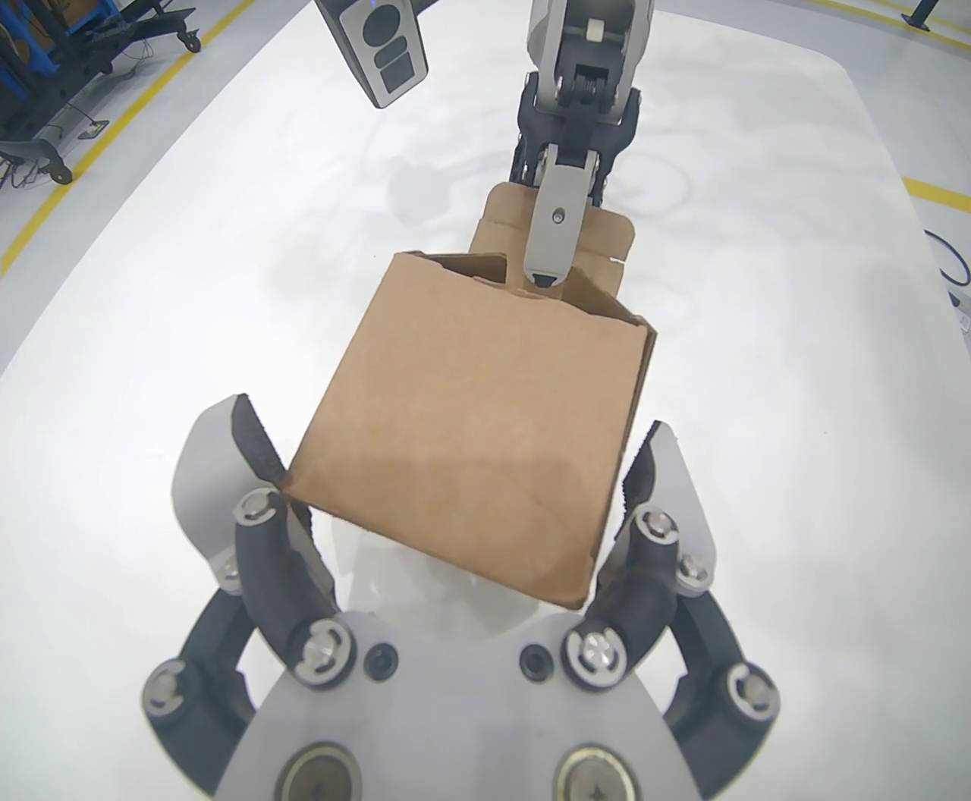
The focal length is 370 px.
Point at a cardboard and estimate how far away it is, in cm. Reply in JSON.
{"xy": [470, 426], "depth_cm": 9.8}
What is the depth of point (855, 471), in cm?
17.2
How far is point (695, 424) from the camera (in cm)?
18.3
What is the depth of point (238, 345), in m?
0.203
